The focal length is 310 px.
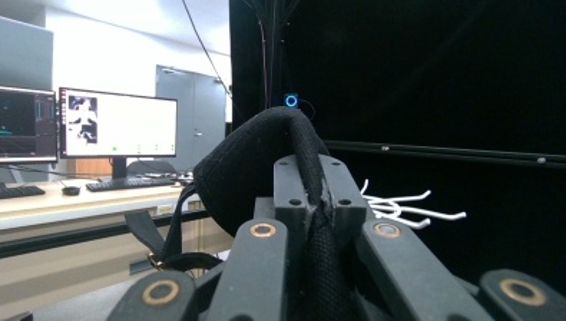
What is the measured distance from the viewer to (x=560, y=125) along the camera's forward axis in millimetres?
901

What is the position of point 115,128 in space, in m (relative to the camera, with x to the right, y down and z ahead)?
(-0.912, -0.175, 1.663)

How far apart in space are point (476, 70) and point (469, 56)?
0.176 ft

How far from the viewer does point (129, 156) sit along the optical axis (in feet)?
5.691

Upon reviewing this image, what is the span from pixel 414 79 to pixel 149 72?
4.584m

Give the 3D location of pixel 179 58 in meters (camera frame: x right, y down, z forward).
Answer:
(-1.727, -1.712, 5.159)

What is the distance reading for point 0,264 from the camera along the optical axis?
109.5 centimetres

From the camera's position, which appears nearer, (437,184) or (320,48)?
(437,184)

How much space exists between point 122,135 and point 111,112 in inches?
5.32

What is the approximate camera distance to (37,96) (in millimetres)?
1414

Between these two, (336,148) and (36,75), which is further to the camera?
(36,75)

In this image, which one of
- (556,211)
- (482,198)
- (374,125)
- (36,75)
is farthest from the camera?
(36,75)

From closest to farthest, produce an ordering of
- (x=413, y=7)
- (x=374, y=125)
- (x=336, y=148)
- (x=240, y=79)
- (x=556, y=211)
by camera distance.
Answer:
(x=556, y=211)
(x=413, y=7)
(x=374, y=125)
(x=336, y=148)
(x=240, y=79)

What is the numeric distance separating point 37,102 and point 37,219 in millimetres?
638

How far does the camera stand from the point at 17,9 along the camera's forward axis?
11.864 feet

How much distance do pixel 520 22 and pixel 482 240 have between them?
2.262ft

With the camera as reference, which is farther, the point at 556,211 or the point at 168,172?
the point at 168,172

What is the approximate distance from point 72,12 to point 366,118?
14.717 ft

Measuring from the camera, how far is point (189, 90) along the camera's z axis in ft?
16.834

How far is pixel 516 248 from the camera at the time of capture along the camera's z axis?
0.992 metres

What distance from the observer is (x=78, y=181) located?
5.419ft

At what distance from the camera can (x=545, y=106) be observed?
920 mm

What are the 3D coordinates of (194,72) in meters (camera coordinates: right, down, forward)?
(-1.490, -1.475, 5.176)
